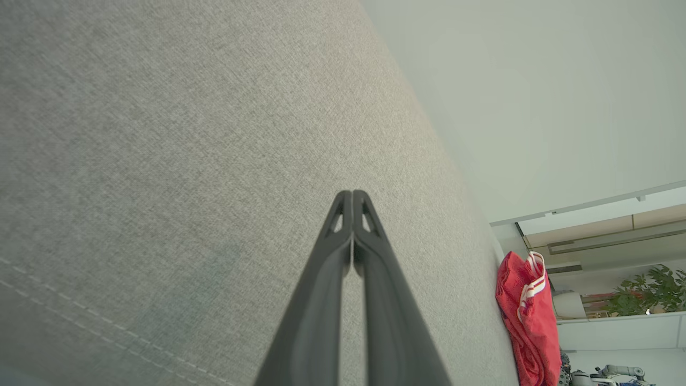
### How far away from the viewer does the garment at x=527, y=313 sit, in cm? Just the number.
38.1

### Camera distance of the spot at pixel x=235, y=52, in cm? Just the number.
15.2

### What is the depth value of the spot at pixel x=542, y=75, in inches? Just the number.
23.8

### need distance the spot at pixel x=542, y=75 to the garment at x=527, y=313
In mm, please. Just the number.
546

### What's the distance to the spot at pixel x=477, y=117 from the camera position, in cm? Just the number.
71.0

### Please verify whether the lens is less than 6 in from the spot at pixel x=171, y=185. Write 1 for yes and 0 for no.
1

